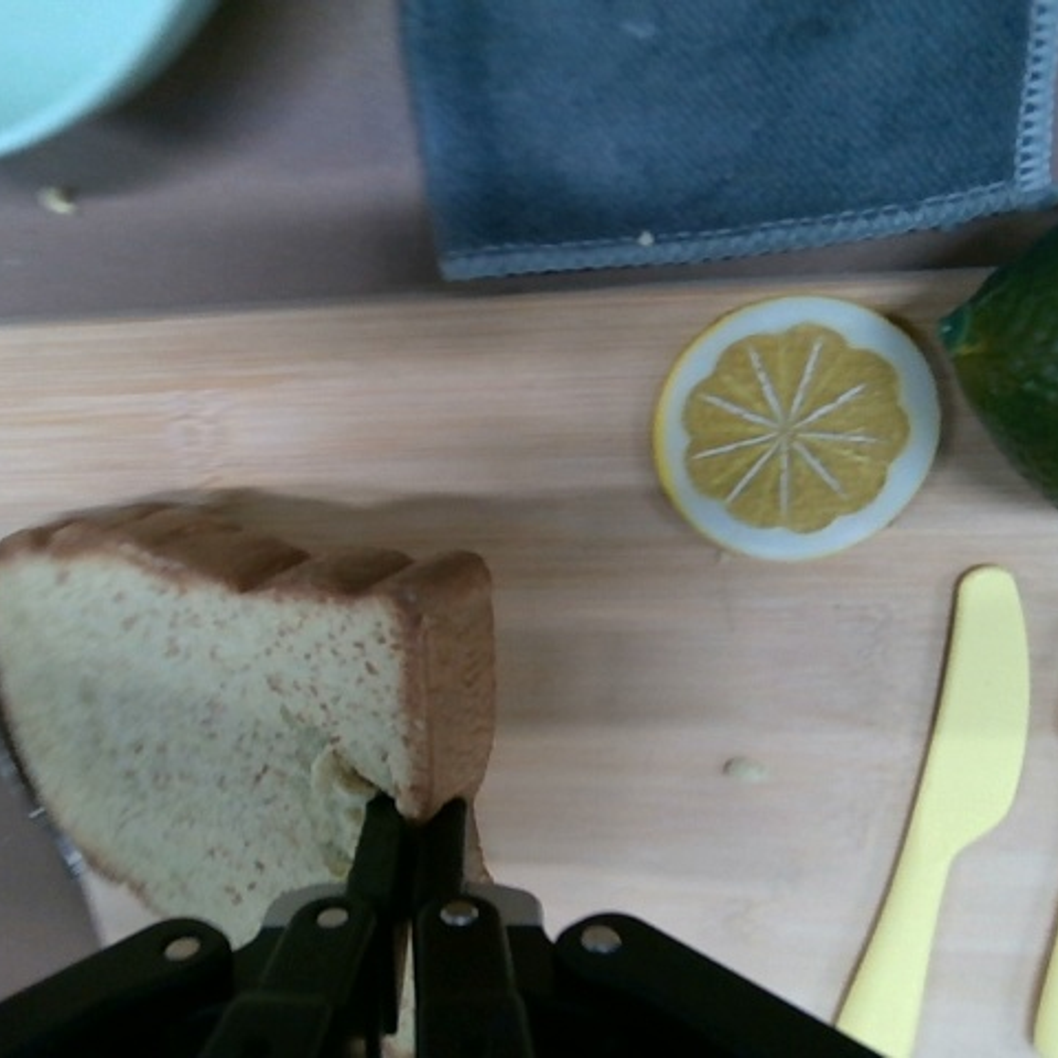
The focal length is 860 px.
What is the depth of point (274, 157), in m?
0.18
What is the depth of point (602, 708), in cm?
21.9
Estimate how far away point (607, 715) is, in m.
0.22
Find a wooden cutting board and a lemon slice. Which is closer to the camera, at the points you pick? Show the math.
Wooden cutting board: at (717, 726), depth ≈ 21.6 cm
Lemon slice: at (801, 408), depth ≈ 17.9 cm
Compare the depths: 17.9 < 21.6
Answer: lemon slice
